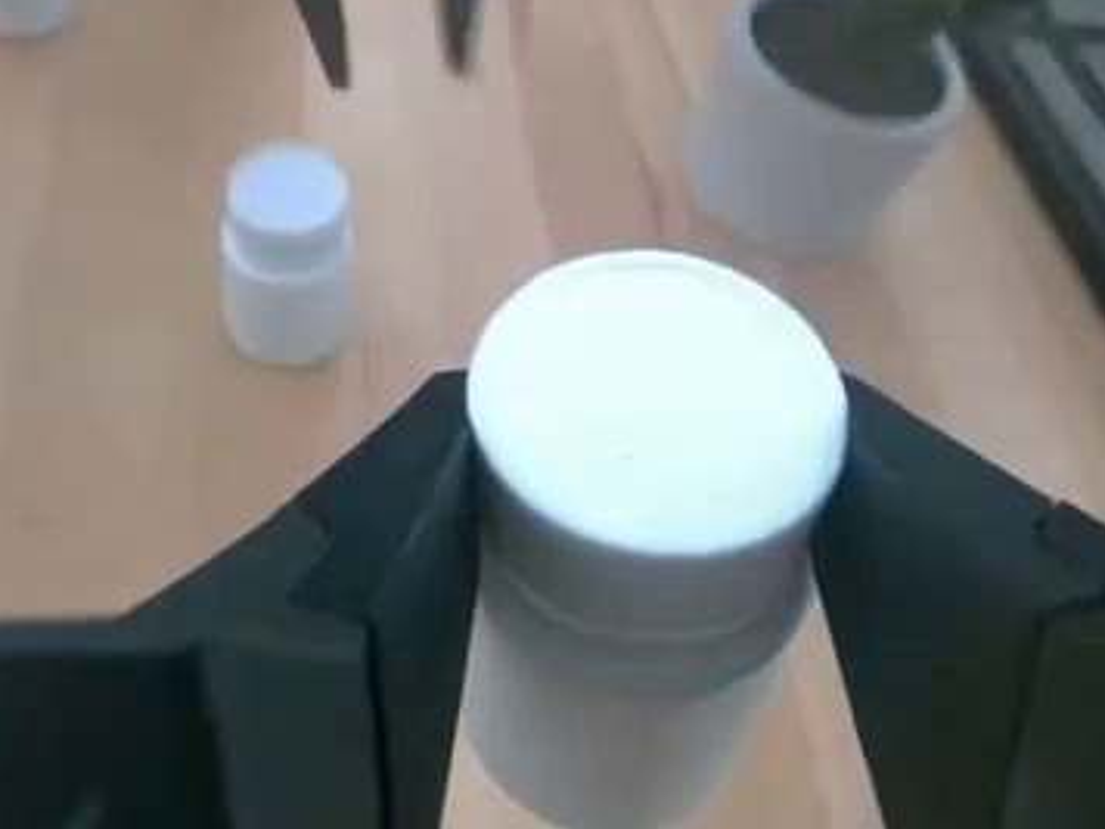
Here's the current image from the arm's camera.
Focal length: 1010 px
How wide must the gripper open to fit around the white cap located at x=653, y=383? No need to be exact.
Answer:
~32 mm
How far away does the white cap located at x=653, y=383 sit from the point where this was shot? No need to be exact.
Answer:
~96 mm
